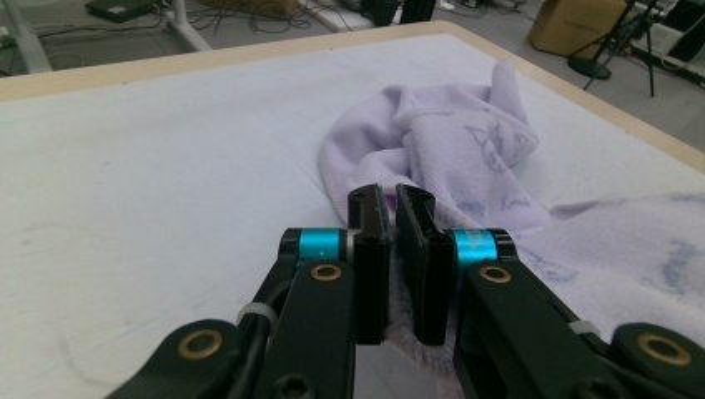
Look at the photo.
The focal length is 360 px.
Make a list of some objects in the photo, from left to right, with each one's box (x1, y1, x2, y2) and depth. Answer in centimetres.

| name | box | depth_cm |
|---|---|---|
| cardboard box | [529, 0, 625, 58] | 233.9 |
| black tripod | [567, 0, 658, 96] | 225.0 |

